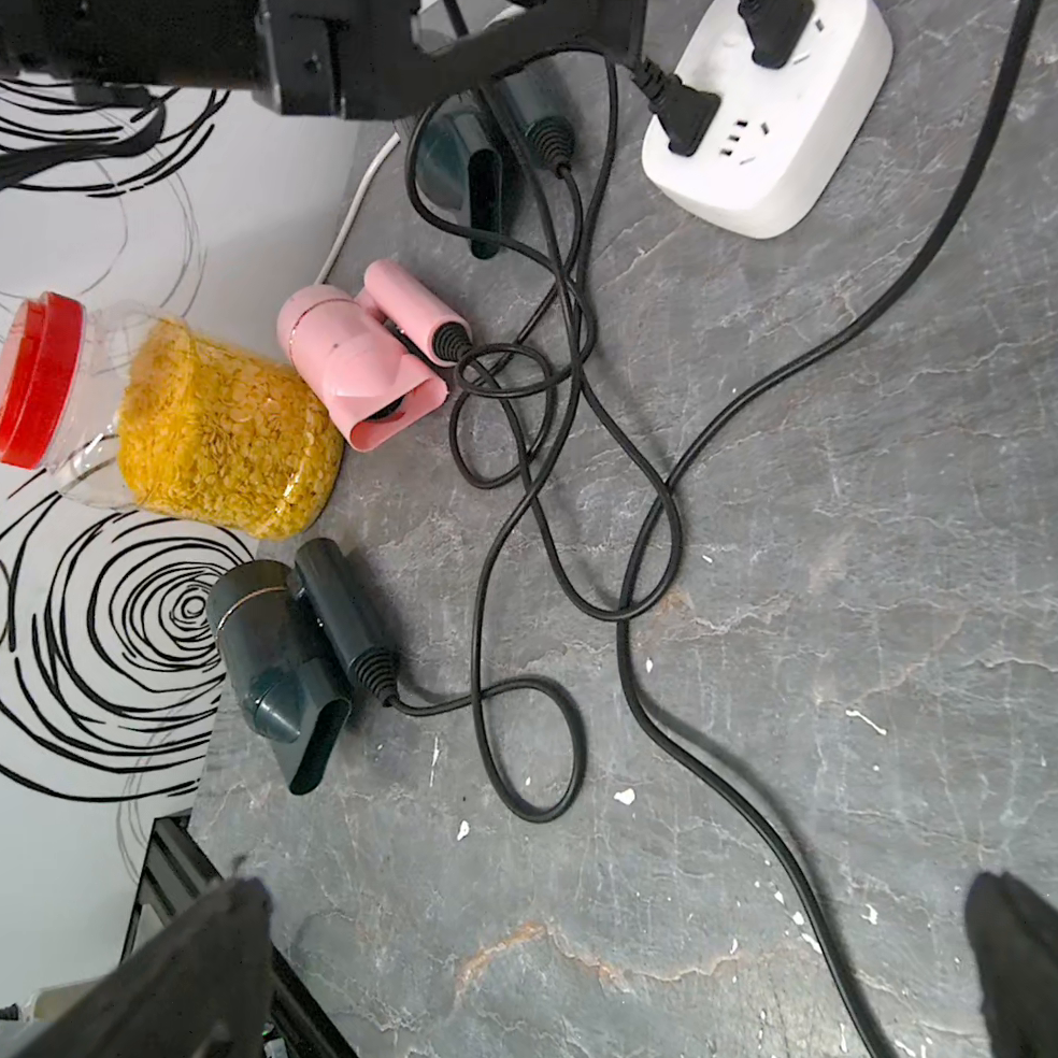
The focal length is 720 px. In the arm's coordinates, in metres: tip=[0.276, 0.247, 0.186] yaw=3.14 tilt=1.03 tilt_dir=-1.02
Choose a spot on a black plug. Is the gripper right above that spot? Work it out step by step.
Black plug: at (681, 105)
Going straight down, the gripper lands at: (1003, 846)
Error right in the image ≈ -0.071 m
Error up in the image ≈ 0.280 m
Image right, in the arm's axes = (cos(yaw), sin(yaw)) = (cos(3.14), sin(3.14)) = (-1.000, 0.002)
Image up, in the arm's axes = (-sin(yaw), cos(yaw)) = (-0.002, -1.000)
Move = error right × image right + error up × image up = -0.071 × (-1.000, 0.002) + 0.280 × (-0.002, -1.000) = (0.070, -0.280) m
New position = tip + move = (0.276, 0.247) + (0.070, -0.280) = (0.346, -0.033) m
Length of the move = √(0.070² + (-0.280)²) = 0.289 m
Lined up (within 0.02 m)? 0.289 ≥ 0.02, so no
